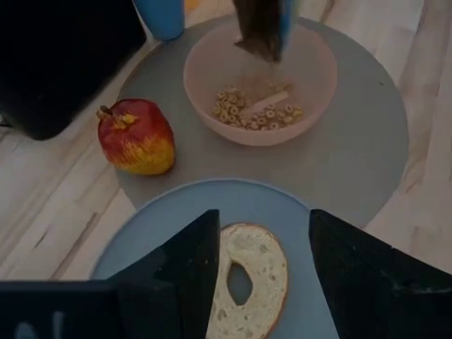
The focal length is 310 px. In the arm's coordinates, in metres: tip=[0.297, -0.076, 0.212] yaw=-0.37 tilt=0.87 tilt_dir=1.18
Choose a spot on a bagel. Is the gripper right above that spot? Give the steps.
Bagel: at (247, 278)
Spot straight below the gripper: (249, 299)
Gap right in the image ~ -0.002 m
Gap up in the image ~ 0.021 m
Image right, in the arm's axes = (cos(yaw), sin(yaw)) = (cos(-0.37), sin(-0.37)) = (0.932, -0.362)
Image up, in the arm's axes = (-sin(yaw), cos(yaw)) = (0.362, 0.932)
Move = gap right * image right + gap up * image up = -0.002 * (0.932, -0.362) + 0.021 * (0.362, 0.932) = (0.006, 0.020) m
Target = tip + move = (0.297, -0.076) + (0.006, 0.020) = (0.303, -0.056) m
Distance to move = sqrt(0.006**2 + 0.020**2) = 0.021 m
Lined up (within 0.02 m)? 0.021 >= 0.02, so no
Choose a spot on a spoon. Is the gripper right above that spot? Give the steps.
Spoon: at (271, 99)
Spot straight below the gripper: (249, 299)
Gap right in the image ~ 0.033 m
Gap up in the image ~ 0.249 m
Image right, in the arm's axes = (cos(yaw), sin(yaw)) = (cos(-0.37), sin(-0.37)) = (0.932, -0.362)
Image up, in the arm's axes = (-sin(yaw), cos(yaw)) = (0.362, 0.932)
Move = gap right * image right + gap up * image up = 0.033 * (0.932, -0.362) + 0.249 * (0.362, 0.932) = (0.121, 0.220) m
Target = tip + move = (0.297, -0.076) + (0.121, 0.220) = (0.418, 0.144) m
Distance to move = sqrt(0.121**2 + 0.220**2) = 0.251 m
Lined up (within 0.02 m)? 0.251 >= 0.02, so no
